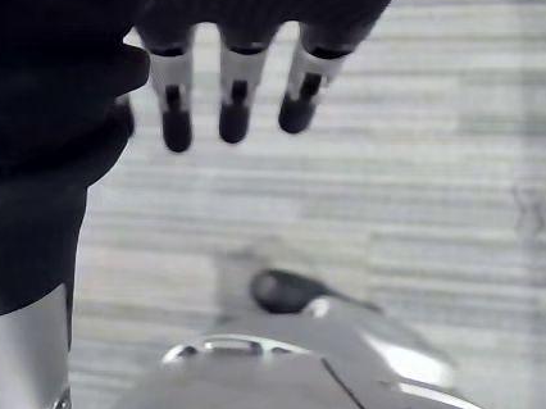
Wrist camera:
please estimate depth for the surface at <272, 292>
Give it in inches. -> The camera is 22.8 inches from the surface at <272, 292>.
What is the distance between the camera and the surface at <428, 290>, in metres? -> That's 0.576 metres.
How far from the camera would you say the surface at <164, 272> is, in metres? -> 0.588 metres from the camera.
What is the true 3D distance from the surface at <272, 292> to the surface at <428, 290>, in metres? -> Best guess: 0.211 metres.
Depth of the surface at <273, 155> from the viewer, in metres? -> The camera is 0.602 metres from the surface at <273, 155>.
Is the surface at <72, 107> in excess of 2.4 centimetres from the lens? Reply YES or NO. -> YES
